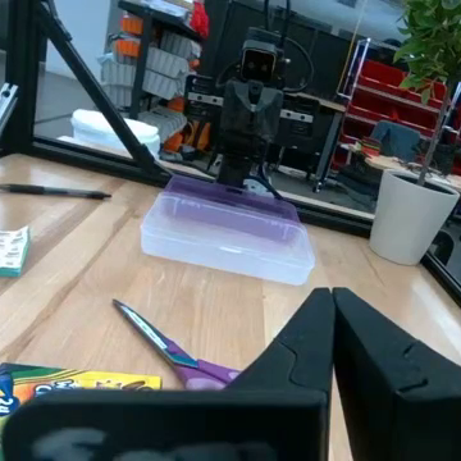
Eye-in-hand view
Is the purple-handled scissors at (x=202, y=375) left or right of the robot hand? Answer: left
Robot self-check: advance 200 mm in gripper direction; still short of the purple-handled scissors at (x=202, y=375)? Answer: no
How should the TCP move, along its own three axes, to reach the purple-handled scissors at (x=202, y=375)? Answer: left: 77 mm / down: 158 mm / forward: 162 mm
